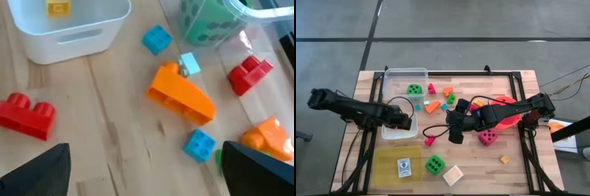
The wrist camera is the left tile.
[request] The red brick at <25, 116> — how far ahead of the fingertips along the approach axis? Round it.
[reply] 7 in
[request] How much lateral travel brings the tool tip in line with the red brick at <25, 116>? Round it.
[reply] left by 5 in
